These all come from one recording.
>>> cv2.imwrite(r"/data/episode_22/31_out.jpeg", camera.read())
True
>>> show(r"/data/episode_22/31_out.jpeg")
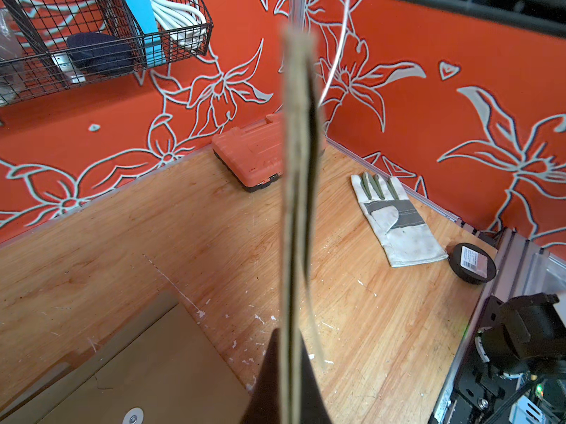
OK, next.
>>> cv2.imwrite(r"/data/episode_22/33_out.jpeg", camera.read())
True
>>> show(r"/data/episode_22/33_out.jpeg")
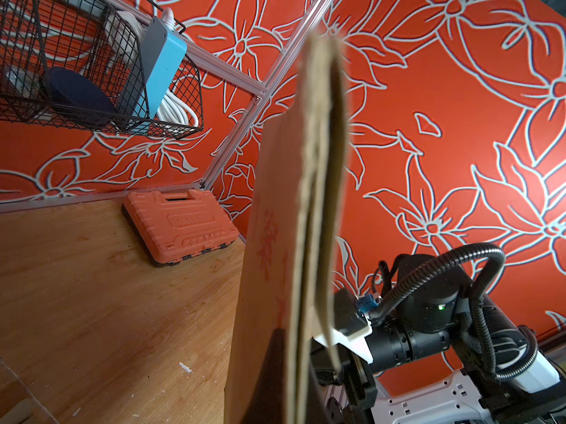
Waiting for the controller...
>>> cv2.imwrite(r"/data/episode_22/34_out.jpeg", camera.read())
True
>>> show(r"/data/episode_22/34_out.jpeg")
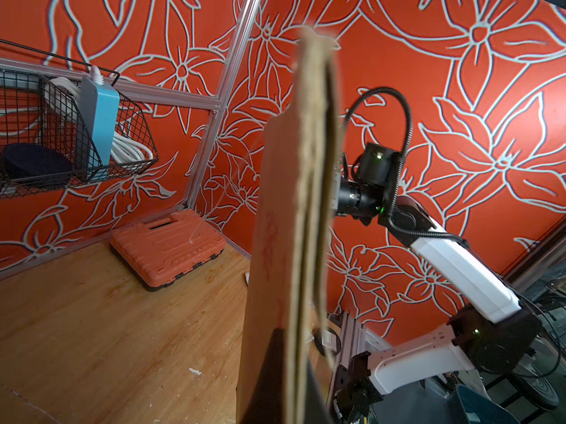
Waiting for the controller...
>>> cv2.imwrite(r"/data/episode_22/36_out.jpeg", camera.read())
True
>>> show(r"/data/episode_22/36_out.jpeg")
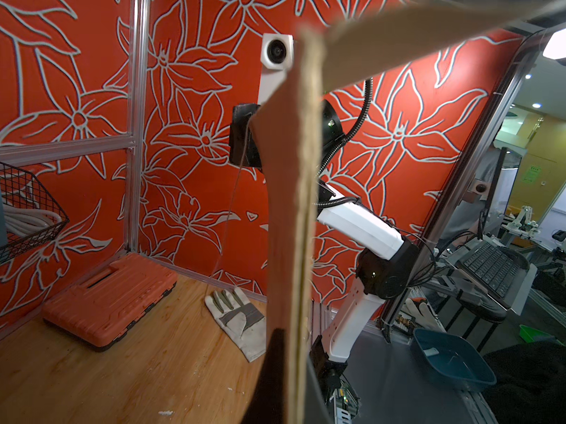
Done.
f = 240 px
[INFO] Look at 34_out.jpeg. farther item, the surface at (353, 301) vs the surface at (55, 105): The surface at (353, 301)
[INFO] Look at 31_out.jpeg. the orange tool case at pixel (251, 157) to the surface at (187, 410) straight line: 18.2 in
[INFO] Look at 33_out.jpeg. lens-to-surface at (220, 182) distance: 36.6 in
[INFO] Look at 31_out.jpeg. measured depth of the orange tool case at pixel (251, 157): 23.1 in
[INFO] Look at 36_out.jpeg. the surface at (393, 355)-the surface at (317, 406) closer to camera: The surface at (317, 406)
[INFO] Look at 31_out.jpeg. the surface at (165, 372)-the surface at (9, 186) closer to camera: The surface at (165, 372)
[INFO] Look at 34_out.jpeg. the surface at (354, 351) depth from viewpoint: 29.8 in
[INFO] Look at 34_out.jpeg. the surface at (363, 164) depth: 16.0 in
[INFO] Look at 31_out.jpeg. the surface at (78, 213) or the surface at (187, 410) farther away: The surface at (78, 213)
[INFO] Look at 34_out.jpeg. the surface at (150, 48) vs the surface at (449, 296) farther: The surface at (449, 296)
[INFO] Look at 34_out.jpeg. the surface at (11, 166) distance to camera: 13.3 in
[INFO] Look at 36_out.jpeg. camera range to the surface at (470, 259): 27.2 in
